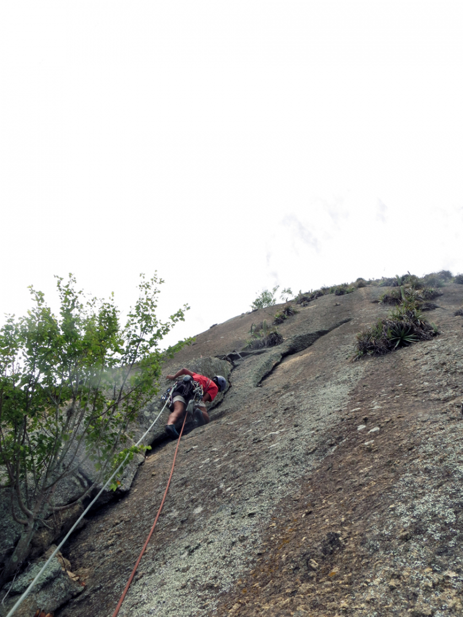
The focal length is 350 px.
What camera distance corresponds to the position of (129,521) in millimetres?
4785

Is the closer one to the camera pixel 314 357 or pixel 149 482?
pixel 149 482

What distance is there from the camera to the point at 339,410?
17.3 feet

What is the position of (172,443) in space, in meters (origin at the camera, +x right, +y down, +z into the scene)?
(-1.27, 2.90, 7.45)

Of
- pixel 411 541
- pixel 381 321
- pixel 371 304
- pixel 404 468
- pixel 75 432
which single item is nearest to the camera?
pixel 411 541

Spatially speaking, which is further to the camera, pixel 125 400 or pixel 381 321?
pixel 381 321

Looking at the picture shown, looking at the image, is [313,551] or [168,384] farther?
[168,384]

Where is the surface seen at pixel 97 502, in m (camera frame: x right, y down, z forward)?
(-2.07, 3.01, 5.39)

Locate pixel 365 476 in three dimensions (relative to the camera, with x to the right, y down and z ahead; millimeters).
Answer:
(1274, 1605, 3316)

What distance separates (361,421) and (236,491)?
1.82 m

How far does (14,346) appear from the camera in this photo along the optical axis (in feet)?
12.5

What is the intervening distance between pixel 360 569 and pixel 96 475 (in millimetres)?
4342

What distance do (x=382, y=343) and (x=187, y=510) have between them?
5.33m

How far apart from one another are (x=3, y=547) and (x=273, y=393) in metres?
5.34

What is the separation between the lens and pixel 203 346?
15969 millimetres

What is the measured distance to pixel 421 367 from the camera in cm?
582

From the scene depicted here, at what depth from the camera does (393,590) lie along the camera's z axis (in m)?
2.04

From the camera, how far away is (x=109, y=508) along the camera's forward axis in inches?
213

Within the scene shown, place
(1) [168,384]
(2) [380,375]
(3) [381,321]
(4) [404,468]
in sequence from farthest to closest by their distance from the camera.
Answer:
(1) [168,384] → (3) [381,321] → (2) [380,375] → (4) [404,468]

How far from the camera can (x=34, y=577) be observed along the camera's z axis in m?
3.67

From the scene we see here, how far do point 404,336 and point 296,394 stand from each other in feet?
9.04

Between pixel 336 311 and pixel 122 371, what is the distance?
1110 cm

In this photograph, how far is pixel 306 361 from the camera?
9.48 m
